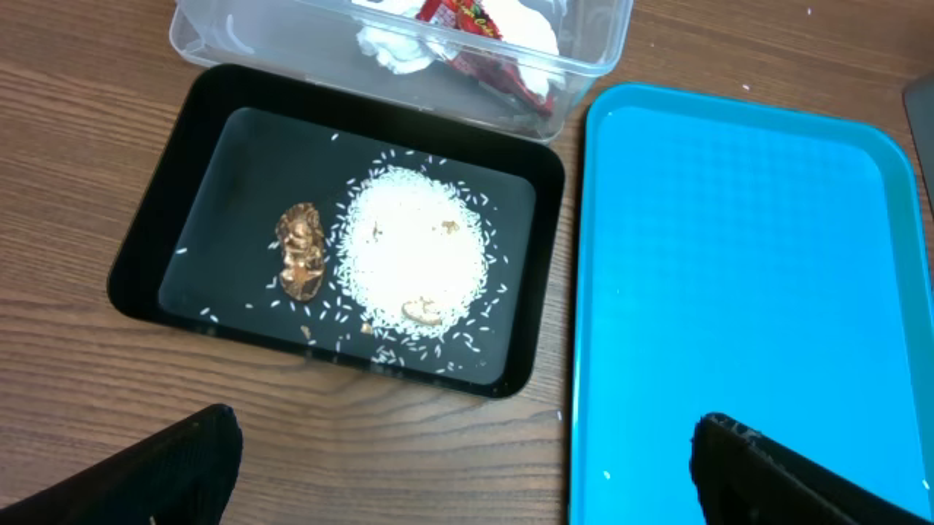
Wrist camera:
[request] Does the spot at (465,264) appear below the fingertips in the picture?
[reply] No.
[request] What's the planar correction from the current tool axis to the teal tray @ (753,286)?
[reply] Right by 233 millimeters, down by 114 millimeters.
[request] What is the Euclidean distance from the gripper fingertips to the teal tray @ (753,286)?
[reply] 373 millimeters.
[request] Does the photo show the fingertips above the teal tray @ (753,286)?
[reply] No.
